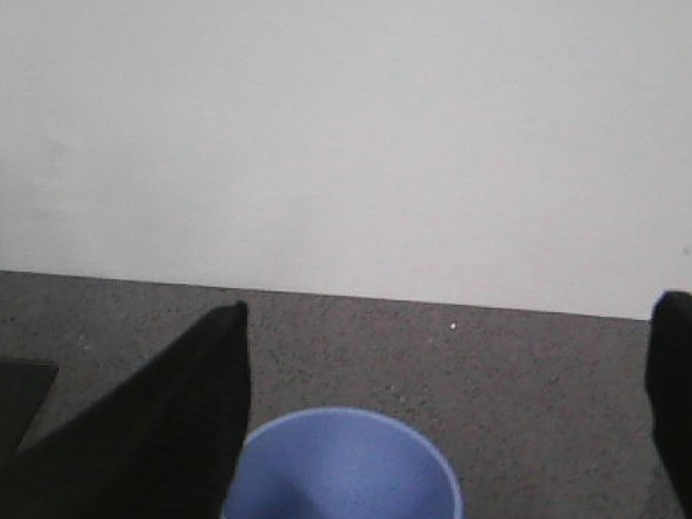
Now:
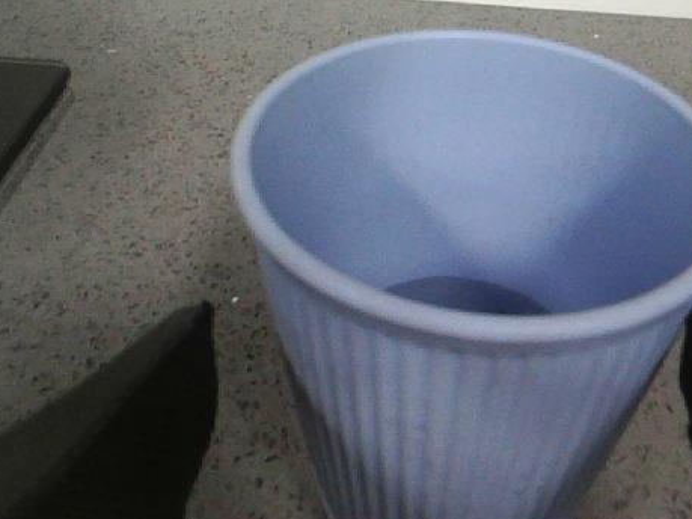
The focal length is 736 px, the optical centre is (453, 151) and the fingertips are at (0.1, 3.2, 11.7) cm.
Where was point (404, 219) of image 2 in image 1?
[309, 515]
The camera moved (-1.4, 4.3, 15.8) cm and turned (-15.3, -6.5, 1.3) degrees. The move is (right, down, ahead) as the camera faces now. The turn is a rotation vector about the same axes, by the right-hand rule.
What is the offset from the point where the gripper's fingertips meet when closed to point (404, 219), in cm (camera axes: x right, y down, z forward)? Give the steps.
Same point in image 1: (309, 515)
Lens distortion: too large to triangulate
Depth ≈ 16.9 cm
Right of the camera = (x − centre x) × depth / focal length = (404 − 453) × 16.9 / 736 = -1.1 cm
Down from the camera = (y − centre y) × depth / focal length = (219 − 151) × 16.9 / 736 = 1.6 cm
From the fingertips = (right, down, depth) − fingertips = (-1.1, 1.6, 16.9) − (0.1, 3.2, 11.7) = (-1.2, -1.6, 5.2) cm
Is that point where the fingertips would close? no
